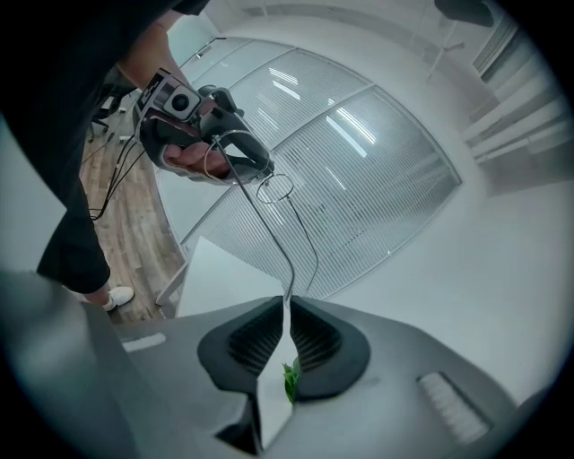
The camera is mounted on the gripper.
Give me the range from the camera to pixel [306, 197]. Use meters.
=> 0.830 meters
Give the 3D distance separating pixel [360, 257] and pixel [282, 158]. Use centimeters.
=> 82.4 centimeters
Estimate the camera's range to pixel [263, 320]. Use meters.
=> 0.070 meters
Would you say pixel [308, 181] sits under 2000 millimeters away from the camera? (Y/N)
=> Y
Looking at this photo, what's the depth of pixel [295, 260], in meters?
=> 0.854 meters
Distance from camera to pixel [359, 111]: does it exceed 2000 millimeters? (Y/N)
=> N
